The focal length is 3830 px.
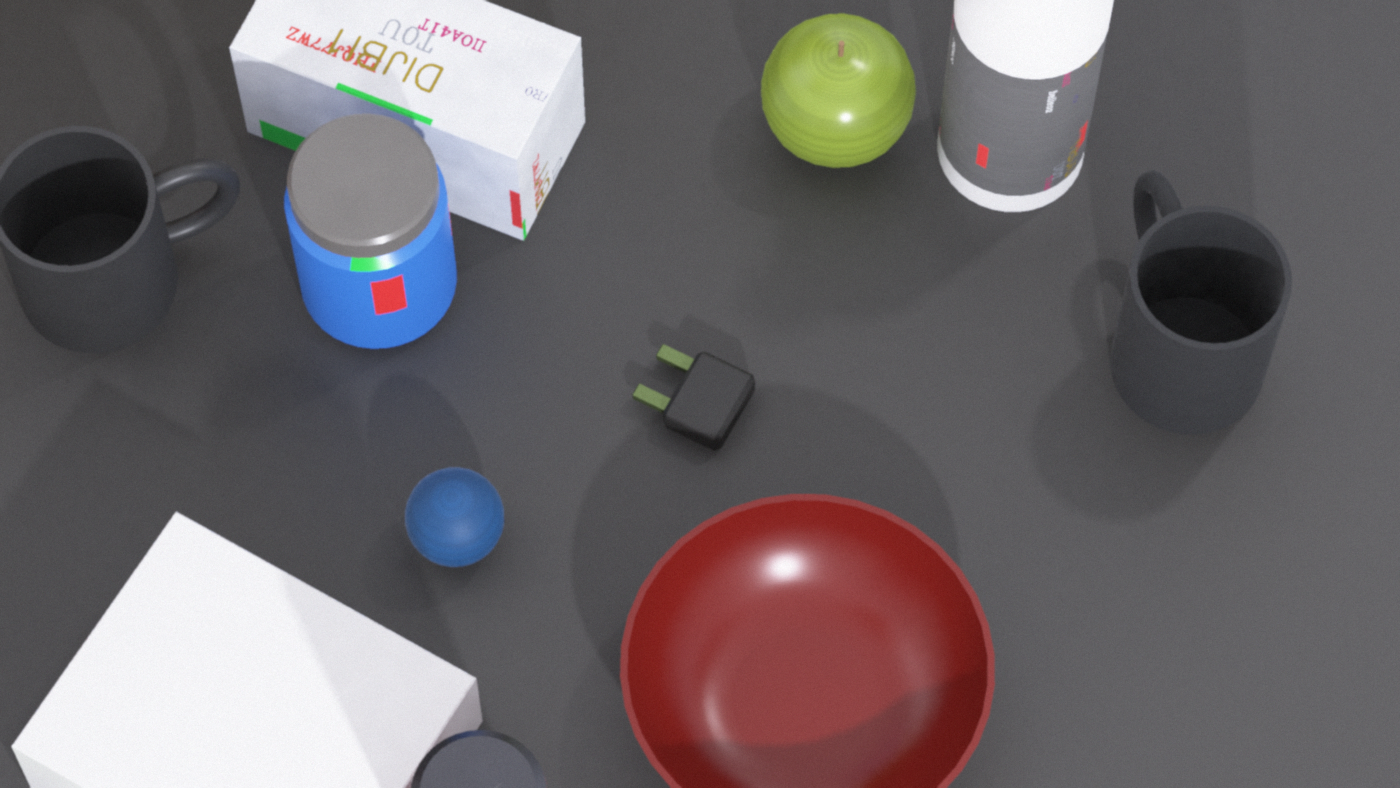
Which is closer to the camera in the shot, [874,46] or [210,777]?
[210,777]

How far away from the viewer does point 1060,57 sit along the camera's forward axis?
63.59 inches

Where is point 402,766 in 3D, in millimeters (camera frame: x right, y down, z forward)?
(-122, 152, 1568)

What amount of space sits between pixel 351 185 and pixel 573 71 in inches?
5.03

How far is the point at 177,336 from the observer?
5.609ft

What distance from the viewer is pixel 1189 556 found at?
1.67m

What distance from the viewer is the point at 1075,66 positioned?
1.63m

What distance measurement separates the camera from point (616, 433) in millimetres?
1690

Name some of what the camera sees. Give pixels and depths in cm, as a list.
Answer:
- ball (454, 517): 162.8 cm
- jar (370, 231): 161.9 cm

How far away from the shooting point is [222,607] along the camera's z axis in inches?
62.91

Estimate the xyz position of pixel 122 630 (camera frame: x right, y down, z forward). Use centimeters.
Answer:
(-24.0, 9.8, 159.3)

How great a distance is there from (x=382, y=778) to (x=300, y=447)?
18.6 centimetres

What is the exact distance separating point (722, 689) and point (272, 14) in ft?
1.18

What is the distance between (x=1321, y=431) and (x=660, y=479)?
0.29 metres

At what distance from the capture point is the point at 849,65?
1696 mm

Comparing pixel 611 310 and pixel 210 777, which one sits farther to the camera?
pixel 611 310

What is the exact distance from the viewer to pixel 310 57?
1.68 metres
